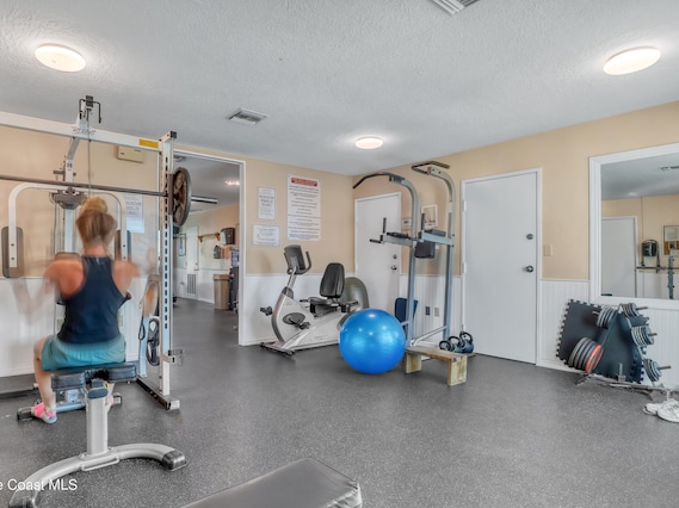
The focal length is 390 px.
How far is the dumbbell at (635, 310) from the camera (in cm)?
340.0
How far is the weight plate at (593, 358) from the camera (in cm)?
343.6
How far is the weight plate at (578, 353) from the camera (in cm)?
352.0
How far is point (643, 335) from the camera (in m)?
3.34
